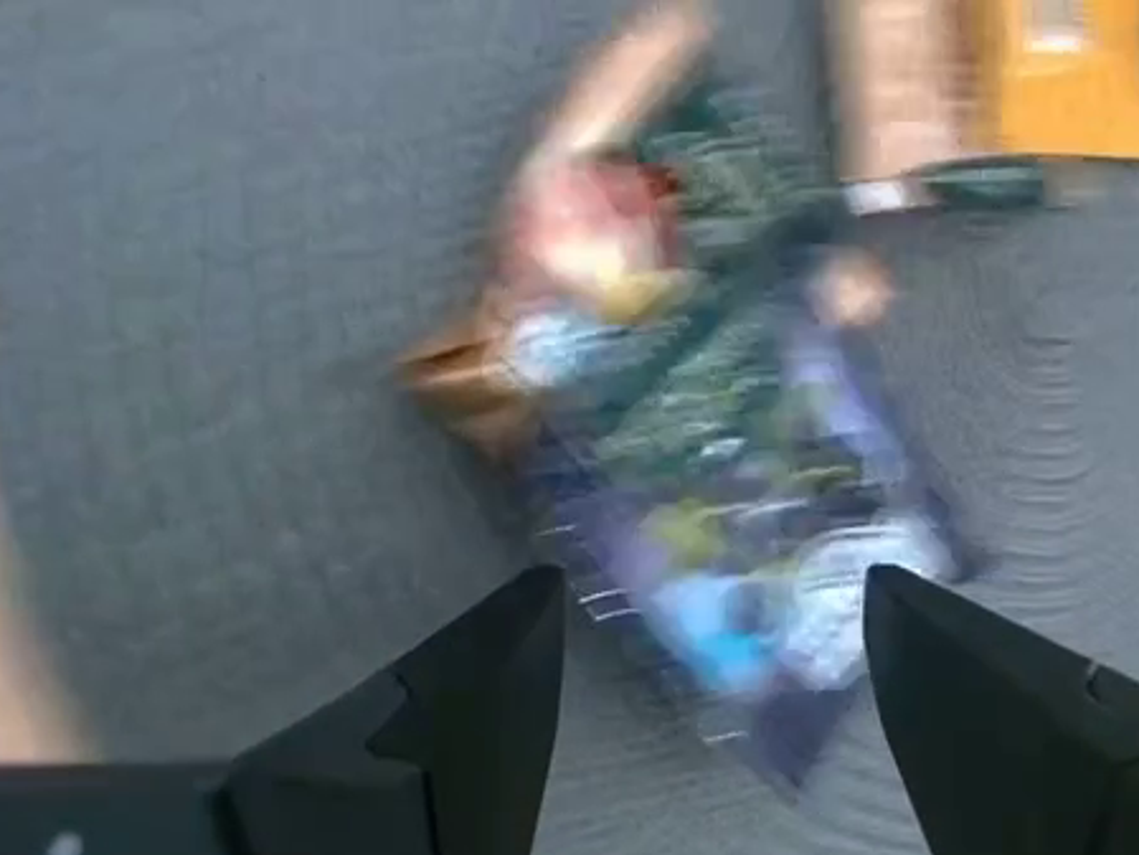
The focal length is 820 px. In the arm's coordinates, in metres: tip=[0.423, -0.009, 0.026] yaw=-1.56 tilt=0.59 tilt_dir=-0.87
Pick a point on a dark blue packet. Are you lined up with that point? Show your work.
Dark blue packet: pixel (752, 508)
Going straight down, the gripper lands at: (654, 590)
Error right in the image: about 0.016 m
Error up in the image: about 0.012 m
Image right, in the arm's axes = (cos(yaw), sin(yaw)) = (cos(-1.56), sin(-1.56)) = (0.011, -1.000)
Image up, in the arm's axes = (-sin(yaw), cos(yaw)) = (1.000, 0.011)
Move = error right * image right + error up * image up = 0.016 * (0.011, -1.000) + 0.012 * (1.000, 0.011) = (0.012, -0.016) m
New position = tip + move = (0.423, -0.009) + (0.012, -0.016) = (0.435, -0.025) m
Length of the move = sqrt(0.012^2 + (-0.016)^2) = 0.02000 m
Lined up (within 0.02 m)? 0.02000 >= 0.02, so no
